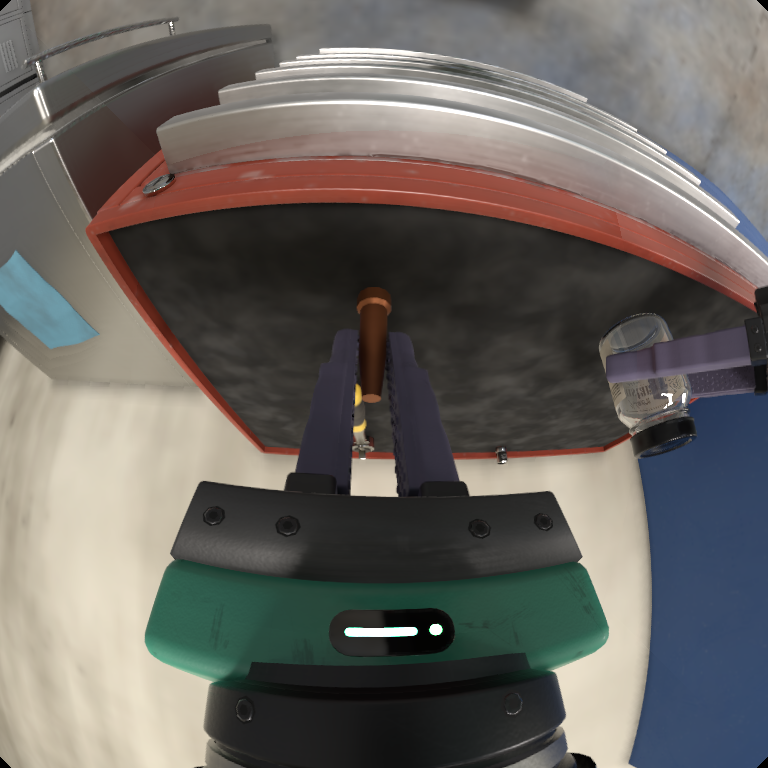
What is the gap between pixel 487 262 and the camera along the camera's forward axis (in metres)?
0.175

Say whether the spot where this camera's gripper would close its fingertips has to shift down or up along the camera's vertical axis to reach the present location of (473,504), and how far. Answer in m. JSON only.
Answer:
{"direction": "down", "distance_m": 0.045}

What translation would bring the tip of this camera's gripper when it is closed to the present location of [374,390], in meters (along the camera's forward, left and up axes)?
(-0.021, -0.002, -0.023)

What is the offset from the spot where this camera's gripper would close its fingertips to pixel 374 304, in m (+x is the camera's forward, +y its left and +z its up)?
(-0.001, -0.001, 0.022)

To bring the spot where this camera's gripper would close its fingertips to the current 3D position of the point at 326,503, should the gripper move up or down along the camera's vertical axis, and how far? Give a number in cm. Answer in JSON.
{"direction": "down", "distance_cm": 4.4}

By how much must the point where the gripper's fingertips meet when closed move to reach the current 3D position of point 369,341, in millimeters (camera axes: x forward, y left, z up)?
(-11, 1, 0)

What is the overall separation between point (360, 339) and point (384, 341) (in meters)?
0.012

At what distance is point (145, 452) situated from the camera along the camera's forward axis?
0.498 metres

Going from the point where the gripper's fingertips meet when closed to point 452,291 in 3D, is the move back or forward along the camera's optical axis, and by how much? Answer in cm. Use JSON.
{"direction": "forward", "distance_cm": 3.2}

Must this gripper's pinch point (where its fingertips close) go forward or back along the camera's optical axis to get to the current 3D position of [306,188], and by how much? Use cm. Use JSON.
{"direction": "back", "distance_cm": 4.2}

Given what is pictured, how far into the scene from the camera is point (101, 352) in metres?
0.442

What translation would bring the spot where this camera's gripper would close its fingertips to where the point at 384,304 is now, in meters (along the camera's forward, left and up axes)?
(0.002, -0.006, 0.022)

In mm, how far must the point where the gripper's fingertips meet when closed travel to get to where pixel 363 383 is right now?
27

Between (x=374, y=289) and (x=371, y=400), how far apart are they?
61mm

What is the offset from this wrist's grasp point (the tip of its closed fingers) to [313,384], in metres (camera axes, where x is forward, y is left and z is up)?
(0.147, 0.064, -0.021)

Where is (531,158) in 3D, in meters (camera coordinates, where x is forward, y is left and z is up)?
(0.138, -0.083, 0.127)

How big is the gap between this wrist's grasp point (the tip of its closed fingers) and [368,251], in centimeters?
5.4

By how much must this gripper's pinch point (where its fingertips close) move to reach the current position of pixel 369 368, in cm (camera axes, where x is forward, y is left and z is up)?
(-1.7, 0.1, -1.3)

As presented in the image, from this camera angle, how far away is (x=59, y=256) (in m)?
0.240

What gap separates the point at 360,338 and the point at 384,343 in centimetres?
1.3
